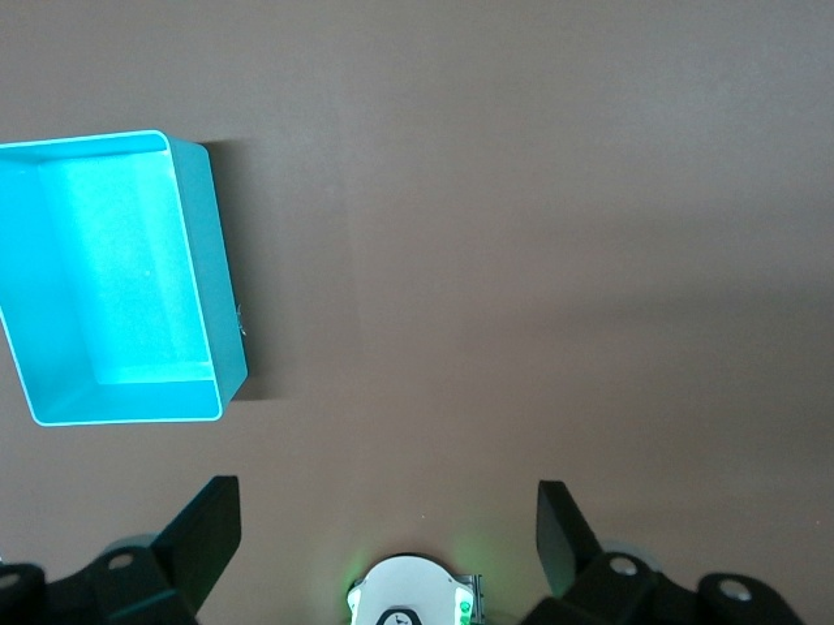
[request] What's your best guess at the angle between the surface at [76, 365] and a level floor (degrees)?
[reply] 83 degrees
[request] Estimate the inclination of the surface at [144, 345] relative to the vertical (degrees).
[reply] 90 degrees
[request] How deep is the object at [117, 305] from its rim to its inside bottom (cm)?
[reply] 9 cm
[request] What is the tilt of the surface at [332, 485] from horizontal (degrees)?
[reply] 0 degrees
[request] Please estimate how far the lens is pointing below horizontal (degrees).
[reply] 74 degrees
